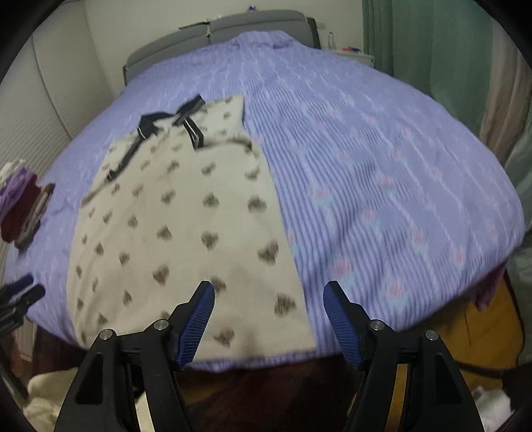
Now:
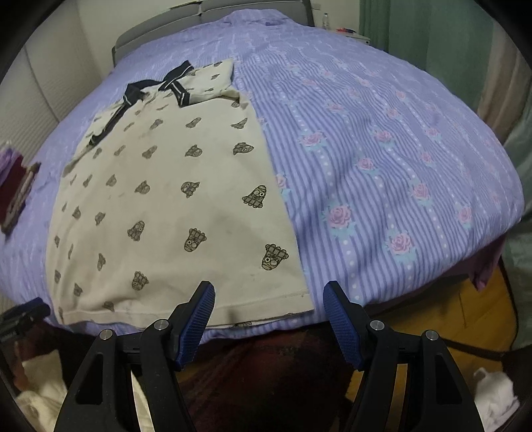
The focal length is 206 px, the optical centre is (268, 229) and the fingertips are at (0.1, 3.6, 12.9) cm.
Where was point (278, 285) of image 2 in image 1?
[287, 327]
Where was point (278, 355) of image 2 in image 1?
[287, 382]
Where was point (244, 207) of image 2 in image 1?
[258, 260]
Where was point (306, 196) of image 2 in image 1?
[312, 251]
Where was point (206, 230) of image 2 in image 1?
[226, 278]
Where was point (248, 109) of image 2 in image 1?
[260, 158]
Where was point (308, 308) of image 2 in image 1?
[312, 347]
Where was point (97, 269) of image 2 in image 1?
[123, 304]
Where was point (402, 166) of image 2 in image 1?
[402, 214]
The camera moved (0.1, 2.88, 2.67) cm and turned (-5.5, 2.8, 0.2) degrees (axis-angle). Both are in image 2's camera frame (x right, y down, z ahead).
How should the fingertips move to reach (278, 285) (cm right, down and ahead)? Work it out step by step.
Match in image 1: (287, 327)
Lens distortion: too large to triangulate
Estimated depth ≈ 14.4 cm
Right of the camera = (x − centre x) × depth ÷ focal length = (278 − 268) × 14.4 ÷ 206 = 0.7 cm
Down from the camera = (y − centre y) × depth ÷ focal length = (285 − 229) × 14.4 ÷ 206 = 3.9 cm
From the fingertips = (right, down, depth) − fingertips = (0.7, 3.9, 14.4) − (0.1, 3.6, 12.9) = (0.6, 0.3, 1.5) cm
Would closing now pinch that exact spot? maybe
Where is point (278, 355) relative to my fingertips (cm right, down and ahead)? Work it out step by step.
Match in image 1: (287, 382)
Lens distortion: too large to triangulate
Estimated depth ≈ 14.6 cm
Right of the camera ≈ 0.8 cm
Down from the camera ≈ 10.3 cm
From the fingertips = (right, down, depth) − fingertips = (0.8, 10.3, 14.6) − (0.1, 3.6, 12.9) = (0.7, 6.7, 1.7) cm
Would closing now pinch that exact spot? no
